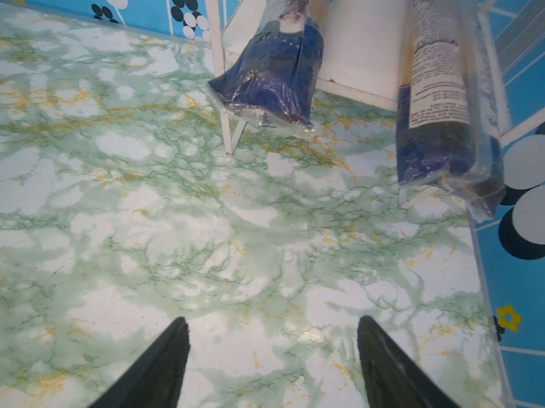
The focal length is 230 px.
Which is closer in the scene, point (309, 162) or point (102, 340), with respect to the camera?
point (102, 340)

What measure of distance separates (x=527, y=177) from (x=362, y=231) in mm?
260

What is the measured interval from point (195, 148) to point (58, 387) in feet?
0.988

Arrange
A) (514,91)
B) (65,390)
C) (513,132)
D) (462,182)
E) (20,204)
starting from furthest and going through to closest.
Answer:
(514,91), (20,204), (65,390), (513,132), (462,182)

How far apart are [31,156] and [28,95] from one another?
0.118 m

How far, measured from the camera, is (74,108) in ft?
1.205

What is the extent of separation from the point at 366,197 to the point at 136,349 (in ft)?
1.151

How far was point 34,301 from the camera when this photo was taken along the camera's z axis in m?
0.264

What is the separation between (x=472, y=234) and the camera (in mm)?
348

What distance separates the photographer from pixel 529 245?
31.7 cm

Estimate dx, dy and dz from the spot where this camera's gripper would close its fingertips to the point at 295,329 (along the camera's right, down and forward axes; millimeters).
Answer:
(28, 93, 182)

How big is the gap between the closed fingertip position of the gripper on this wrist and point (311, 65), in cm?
17.0

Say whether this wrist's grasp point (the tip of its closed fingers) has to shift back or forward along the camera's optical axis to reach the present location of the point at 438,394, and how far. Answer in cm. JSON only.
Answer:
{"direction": "back", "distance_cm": 4.1}

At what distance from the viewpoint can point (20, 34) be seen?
1.369ft

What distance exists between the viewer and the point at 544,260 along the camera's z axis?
29.9cm

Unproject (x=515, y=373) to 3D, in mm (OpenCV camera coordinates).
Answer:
(318, 209, 302)

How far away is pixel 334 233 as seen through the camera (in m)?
0.327

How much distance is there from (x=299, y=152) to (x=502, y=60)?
386mm

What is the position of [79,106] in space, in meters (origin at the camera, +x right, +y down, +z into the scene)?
(-0.314, -0.149, 0.369)

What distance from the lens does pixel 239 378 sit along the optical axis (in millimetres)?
254

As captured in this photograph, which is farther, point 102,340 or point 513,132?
point 102,340

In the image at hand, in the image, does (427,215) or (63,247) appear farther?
(427,215)

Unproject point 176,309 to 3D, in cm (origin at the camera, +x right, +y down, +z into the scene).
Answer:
(-11.3, 11.8, 27.3)

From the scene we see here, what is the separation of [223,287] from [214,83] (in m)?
0.219

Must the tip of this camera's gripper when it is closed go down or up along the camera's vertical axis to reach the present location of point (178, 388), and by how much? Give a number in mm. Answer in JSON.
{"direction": "down", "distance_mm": 17}

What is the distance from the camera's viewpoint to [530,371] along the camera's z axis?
28.9 centimetres

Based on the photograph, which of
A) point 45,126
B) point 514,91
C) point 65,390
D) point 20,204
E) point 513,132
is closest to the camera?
point 513,132
